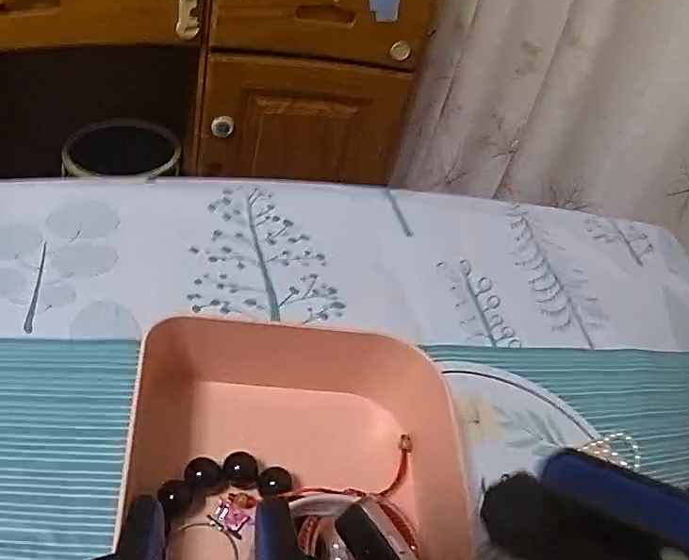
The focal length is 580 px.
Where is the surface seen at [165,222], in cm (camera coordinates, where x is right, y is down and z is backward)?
(-10.8, -3.6, -34.3)

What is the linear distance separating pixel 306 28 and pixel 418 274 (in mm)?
624

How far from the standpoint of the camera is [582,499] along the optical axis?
0.14 m

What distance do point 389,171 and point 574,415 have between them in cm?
81.3

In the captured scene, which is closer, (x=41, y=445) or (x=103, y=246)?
(x=41, y=445)

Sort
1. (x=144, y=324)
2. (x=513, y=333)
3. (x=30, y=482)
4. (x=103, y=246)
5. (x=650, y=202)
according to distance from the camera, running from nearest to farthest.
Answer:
(x=30, y=482)
(x=144, y=324)
(x=103, y=246)
(x=513, y=333)
(x=650, y=202)

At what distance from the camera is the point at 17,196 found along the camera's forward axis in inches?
13.04

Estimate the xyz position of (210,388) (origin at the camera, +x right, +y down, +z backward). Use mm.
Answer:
(-63, 51, -265)

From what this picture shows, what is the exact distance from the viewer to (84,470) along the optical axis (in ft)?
0.72

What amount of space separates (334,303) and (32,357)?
166mm

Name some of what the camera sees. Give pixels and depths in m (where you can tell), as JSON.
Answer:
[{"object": "pink tray", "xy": [448, 421], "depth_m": 0.237}, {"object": "silver ring", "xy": [201, 558]}]

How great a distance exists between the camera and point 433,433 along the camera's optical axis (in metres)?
0.25

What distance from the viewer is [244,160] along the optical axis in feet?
3.25

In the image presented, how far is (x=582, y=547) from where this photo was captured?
118 mm

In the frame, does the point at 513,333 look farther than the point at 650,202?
No

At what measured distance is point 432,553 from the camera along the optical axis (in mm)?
220

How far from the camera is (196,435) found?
24.6 cm

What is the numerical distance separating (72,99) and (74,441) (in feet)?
2.96
